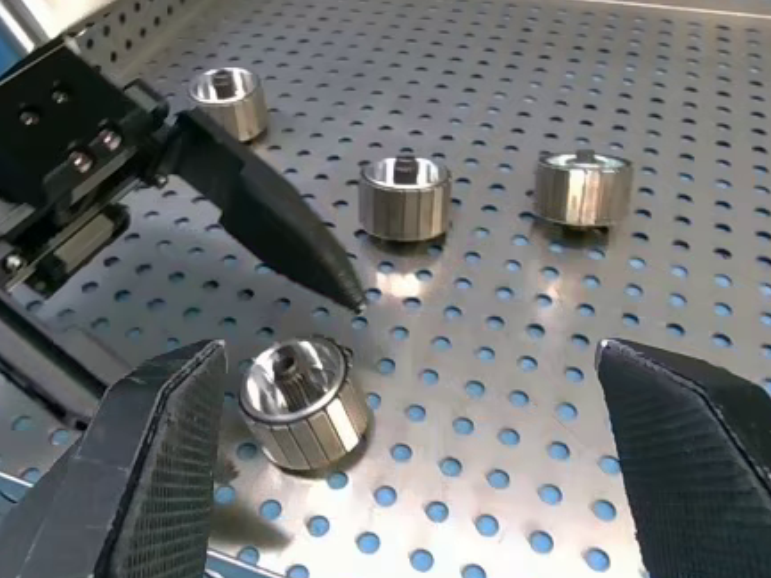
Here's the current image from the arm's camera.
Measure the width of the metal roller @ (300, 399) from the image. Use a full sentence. For the metal roller @ (300, 399), the width is 3.4 centimetres.
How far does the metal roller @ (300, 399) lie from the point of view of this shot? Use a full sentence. From the viewpoint of this photo, the metal roller @ (300, 399) is 21.3 centimetres away.
